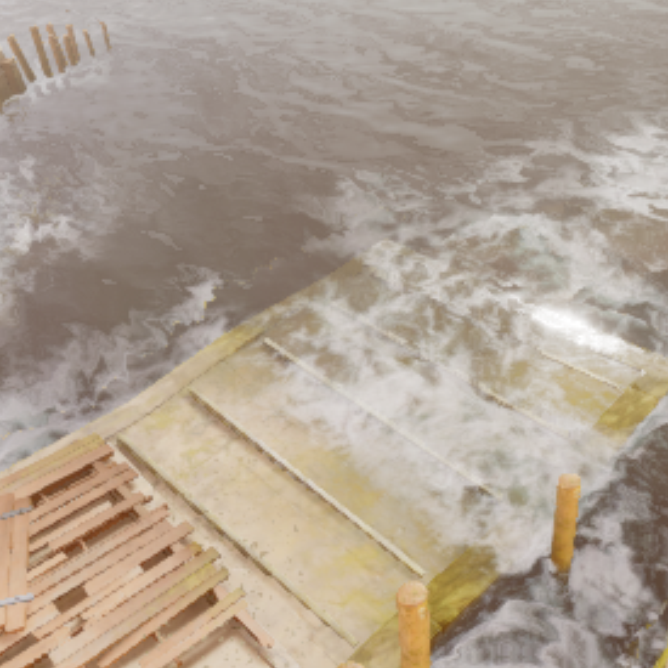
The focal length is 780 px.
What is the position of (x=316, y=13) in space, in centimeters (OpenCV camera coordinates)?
(-74, -1420, 3326)

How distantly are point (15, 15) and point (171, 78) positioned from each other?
17752mm

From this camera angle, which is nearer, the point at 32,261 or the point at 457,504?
the point at 457,504

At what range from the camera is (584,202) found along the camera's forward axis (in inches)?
713

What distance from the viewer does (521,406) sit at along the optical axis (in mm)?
12864

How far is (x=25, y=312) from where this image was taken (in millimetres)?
18392

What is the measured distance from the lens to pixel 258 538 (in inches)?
451

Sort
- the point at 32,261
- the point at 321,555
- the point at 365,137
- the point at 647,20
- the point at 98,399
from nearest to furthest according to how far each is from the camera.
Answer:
1. the point at 321,555
2. the point at 98,399
3. the point at 32,261
4. the point at 365,137
5. the point at 647,20

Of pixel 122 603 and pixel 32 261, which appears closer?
pixel 122 603

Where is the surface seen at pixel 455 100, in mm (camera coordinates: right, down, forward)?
(3857, -7447, 24131)

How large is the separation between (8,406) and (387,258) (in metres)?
8.43

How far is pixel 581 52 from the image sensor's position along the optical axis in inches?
1002

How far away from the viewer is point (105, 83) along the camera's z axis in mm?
30645

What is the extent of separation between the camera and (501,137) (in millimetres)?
21793

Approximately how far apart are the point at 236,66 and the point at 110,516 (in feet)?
73.0

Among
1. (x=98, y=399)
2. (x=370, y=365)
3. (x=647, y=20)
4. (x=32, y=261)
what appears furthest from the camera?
(x=647, y=20)

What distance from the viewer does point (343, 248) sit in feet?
61.6

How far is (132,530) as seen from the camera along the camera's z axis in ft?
37.9

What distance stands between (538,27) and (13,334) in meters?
21.1

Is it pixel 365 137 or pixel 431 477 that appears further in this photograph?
pixel 365 137

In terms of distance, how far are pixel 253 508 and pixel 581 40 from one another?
21634 millimetres

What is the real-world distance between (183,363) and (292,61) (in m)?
18.1

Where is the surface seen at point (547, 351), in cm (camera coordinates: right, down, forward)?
(380, 26, 1385)
